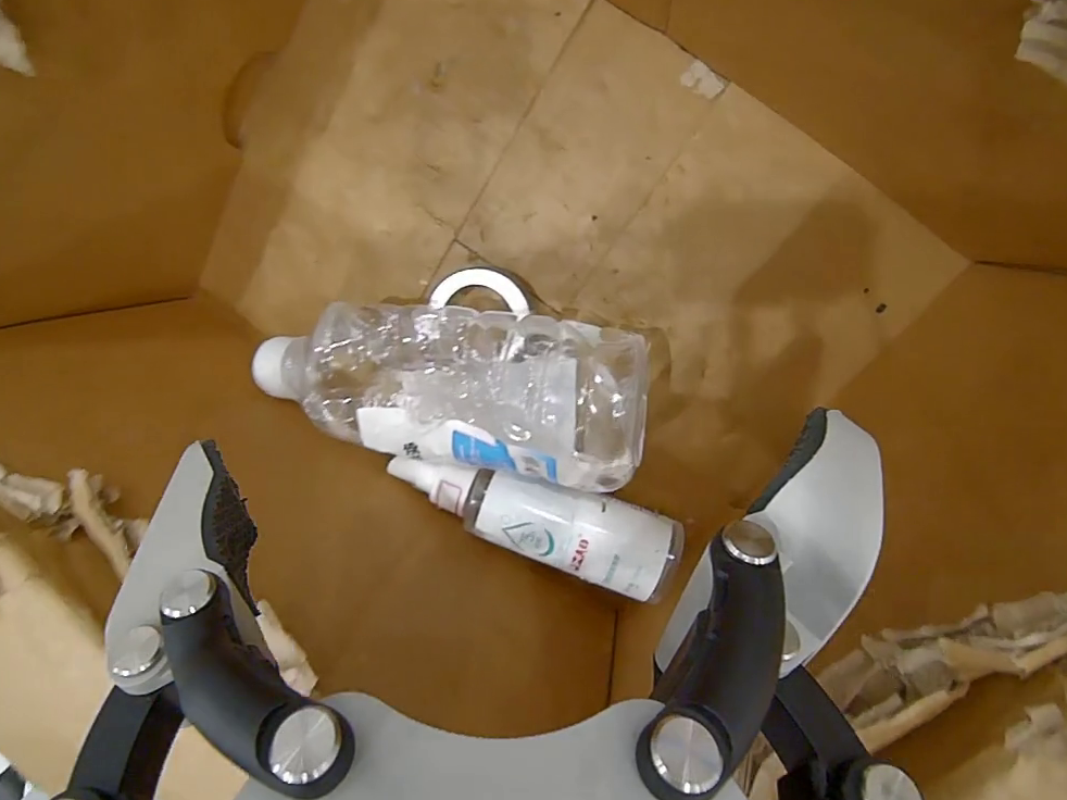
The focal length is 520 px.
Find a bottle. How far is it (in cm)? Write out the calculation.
Pixel: (392, 367)
Endpoints: (437, 460), (466, 308)
Span in pixels = sqrt((466 - 437)**2 + (460 - 308)**2) = 155 px
Physical span ~ 6.4 cm
Distance = focal length * physical span / span in pixels = 520 * 6.4 / 155 = 21.5 cm
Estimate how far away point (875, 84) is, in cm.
13.1
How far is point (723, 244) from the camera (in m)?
0.214
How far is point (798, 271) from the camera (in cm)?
20.9
